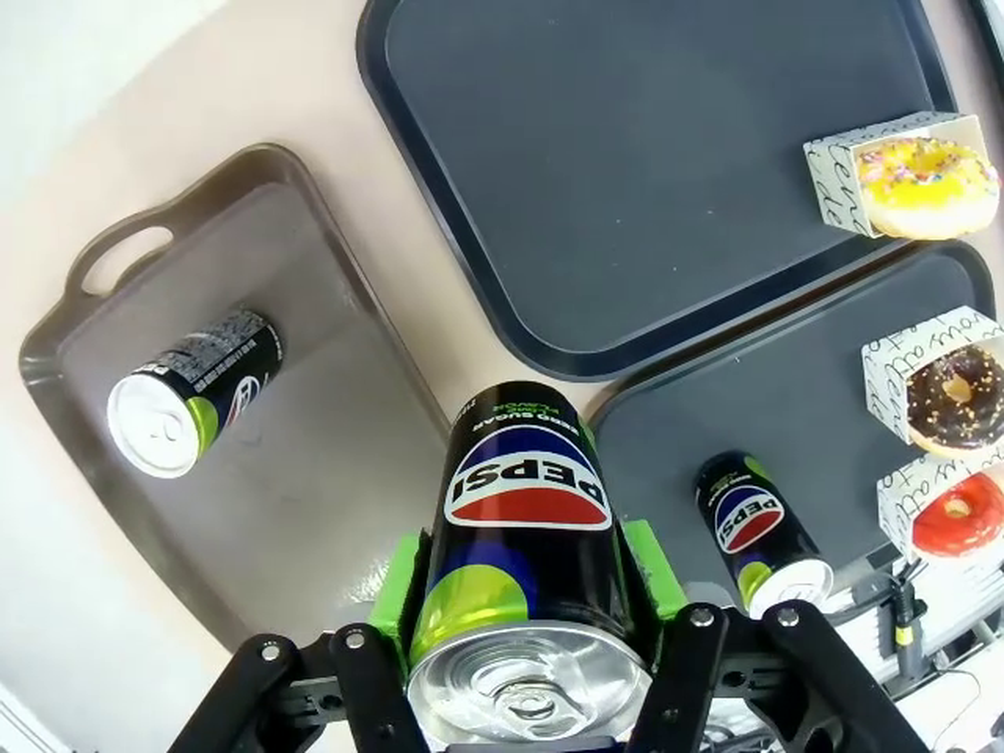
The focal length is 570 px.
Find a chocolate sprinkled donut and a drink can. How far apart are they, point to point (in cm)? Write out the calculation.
Chocolate sprinkled donut: at (957, 392), depth ≈ 28.5 cm
Drink can: at (521, 658), depth ≈ 9.6 cm
Gap in the image plane ≈ 28.9 cm
Depth gap = 28.5 - 9.6 = 18.9 cm
Total distance = √(gap in the image plane² + depth gap²) = √(28.9² + 18.9²) = 34.5 cm
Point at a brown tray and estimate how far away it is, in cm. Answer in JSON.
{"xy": [280, 529], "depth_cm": 38.6}
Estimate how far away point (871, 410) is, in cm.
35.2
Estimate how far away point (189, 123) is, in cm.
26.7
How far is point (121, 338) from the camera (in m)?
0.320
